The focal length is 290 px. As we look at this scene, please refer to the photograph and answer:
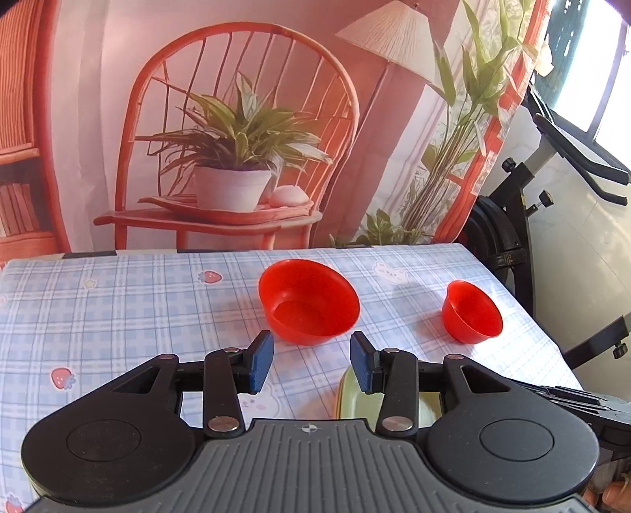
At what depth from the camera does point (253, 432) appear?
56 millimetres

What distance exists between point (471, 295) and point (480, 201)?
576 millimetres

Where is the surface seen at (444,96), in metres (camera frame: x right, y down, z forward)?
(0.274, -0.347, 0.489)

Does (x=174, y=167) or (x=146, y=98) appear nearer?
(x=146, y=98)

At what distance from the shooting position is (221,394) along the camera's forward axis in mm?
70

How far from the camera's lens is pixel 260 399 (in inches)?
9.65

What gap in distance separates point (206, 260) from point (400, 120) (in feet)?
1.412

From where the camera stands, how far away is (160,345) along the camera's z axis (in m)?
0.253

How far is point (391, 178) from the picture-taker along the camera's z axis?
23.93 inches

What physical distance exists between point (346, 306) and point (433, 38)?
497 mm

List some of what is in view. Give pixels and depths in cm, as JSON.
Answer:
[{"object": "checked tabletop", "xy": [118, 315], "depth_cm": 25.9}]

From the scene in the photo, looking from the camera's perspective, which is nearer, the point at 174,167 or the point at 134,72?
the point at 134,72

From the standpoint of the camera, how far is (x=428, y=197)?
68.9 centimetres

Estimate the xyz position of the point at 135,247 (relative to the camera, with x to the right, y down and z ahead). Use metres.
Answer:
(-0.324, -0.034, 0.482)

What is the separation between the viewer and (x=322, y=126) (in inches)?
18.14

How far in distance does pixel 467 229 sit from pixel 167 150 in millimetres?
897

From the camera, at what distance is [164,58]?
0.934 ft

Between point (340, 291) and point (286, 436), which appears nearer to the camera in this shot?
point (286, 436)
